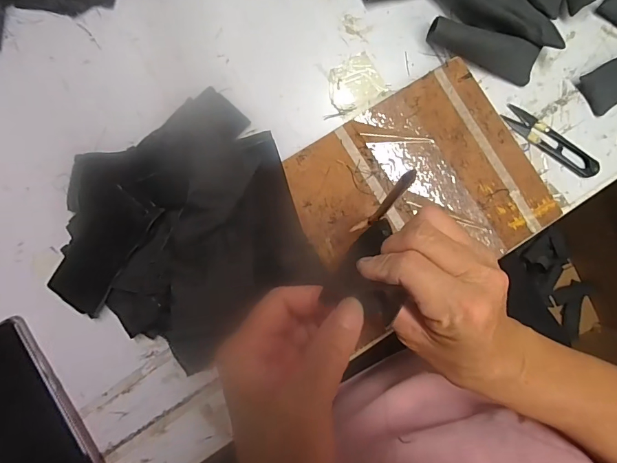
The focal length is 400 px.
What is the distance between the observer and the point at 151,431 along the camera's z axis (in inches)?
15.06

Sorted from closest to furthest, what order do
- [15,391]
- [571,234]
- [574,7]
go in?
[574,7], [15,391], [571,234]

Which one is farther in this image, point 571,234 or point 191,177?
point 571,234

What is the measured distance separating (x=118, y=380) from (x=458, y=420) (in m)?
0.288

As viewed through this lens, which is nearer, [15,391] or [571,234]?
[15,391]

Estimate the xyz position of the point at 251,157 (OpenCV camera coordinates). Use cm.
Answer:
(-4.8, -6.5, 35.5)

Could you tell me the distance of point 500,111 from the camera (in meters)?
0.363

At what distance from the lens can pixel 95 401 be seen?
38.5cm

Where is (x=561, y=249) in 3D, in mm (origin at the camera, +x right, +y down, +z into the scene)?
(685, 47, 1028)

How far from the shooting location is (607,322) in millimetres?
981

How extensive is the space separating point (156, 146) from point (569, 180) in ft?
1.266

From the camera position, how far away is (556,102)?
359 millimetres

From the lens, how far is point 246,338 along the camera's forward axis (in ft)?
0.673

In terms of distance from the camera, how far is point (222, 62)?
0.382m

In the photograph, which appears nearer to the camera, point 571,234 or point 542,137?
point 542,137

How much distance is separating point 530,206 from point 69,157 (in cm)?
42.5

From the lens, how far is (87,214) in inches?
14.74

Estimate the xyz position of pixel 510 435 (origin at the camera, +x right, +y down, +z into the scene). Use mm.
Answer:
(128, 127, 252)

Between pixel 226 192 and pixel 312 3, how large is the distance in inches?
8.04

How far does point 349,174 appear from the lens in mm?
361

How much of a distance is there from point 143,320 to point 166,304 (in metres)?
0.026

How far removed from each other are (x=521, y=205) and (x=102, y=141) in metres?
0.390

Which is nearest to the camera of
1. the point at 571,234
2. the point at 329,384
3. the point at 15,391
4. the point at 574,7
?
the point at 329,384
